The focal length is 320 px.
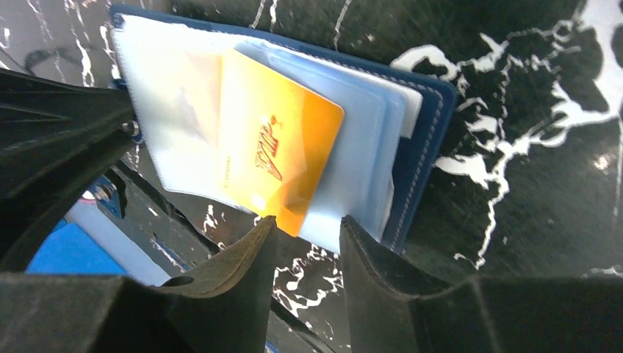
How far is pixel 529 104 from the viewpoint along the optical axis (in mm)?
91

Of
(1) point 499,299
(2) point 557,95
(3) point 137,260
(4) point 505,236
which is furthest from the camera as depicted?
(3) point 137,260

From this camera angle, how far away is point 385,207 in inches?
5.30

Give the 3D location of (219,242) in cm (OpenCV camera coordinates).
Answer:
(-7.4, 5.0, 25.4)

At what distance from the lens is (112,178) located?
1.024ft

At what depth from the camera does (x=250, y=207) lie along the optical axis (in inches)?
6.74

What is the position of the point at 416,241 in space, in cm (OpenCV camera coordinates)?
(4.7, 2.8, 14.2)

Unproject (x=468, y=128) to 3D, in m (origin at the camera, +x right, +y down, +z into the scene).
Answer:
(0.051, -0.017, 0.104)

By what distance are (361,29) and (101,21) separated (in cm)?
16.5

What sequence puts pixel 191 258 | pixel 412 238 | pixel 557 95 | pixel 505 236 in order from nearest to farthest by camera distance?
1. pixel 557 95
2. pixel 505 236
3. pixel 412 238
4. pixel 191 258

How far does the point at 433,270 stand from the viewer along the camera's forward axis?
5.74 inches

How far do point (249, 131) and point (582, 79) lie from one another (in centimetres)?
11.6

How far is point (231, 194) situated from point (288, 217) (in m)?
0.036

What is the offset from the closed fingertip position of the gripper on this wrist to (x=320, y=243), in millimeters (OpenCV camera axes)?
(12, 16, 19)

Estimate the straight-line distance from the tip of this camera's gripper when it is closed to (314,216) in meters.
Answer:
0.011

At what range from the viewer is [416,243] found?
14.3cm

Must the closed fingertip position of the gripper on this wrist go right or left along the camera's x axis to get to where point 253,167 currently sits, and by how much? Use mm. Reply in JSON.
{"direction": "left", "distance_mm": 21}

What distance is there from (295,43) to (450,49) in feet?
0.181

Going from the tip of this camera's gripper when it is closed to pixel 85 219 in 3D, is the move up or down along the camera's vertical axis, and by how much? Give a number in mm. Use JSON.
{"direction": "down", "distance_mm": 41}

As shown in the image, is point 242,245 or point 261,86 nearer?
point 242,245

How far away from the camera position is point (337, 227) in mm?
154

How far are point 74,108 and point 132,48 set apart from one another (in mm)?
40

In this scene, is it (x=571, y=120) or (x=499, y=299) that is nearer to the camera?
(x=499, y=299)

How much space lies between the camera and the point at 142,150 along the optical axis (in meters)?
0.242

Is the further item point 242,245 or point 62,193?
point 62,193

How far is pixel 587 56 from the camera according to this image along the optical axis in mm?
79

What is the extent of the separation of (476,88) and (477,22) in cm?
1.9
